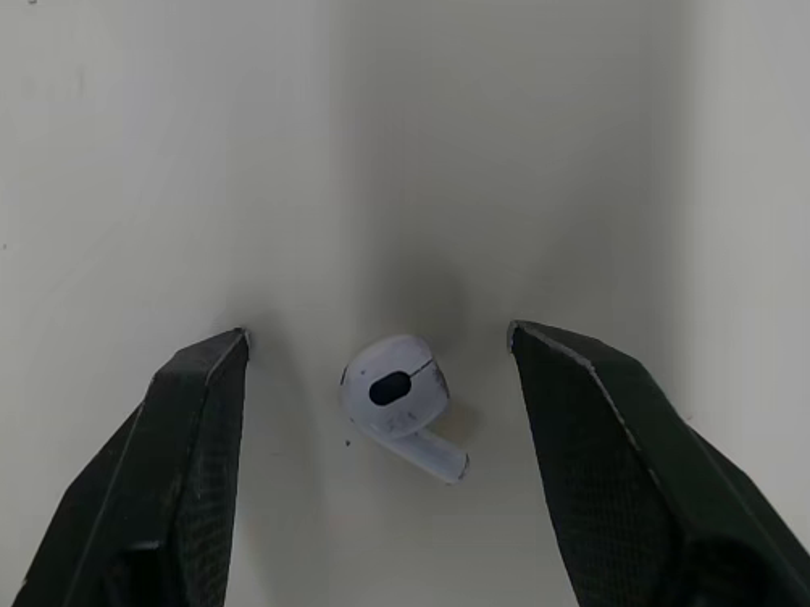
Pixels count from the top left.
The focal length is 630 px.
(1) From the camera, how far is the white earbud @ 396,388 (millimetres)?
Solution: I'd say 99 mm.
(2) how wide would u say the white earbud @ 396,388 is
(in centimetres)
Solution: Maybe 1.4 cm.
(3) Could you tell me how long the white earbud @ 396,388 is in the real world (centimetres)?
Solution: It measures roughly 2.4 cm.
